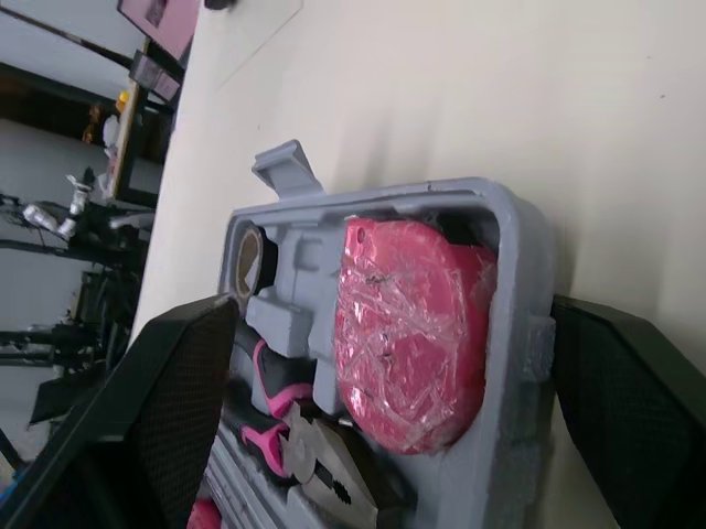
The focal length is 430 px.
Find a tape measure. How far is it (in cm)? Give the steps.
Location: (408, 330)
Endpoints: (399, 453), (423, 222)
Size in the image = √((423 - 399)² + (453 - 222)²) = 232 px
Real size ≈ 5.6 cm
Depth = focal length · real size / size in the image = 430 · 5.6 / 232 = 10.4 cm
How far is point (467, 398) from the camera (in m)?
0.089
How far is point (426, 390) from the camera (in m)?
0.096
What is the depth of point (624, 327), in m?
0.072
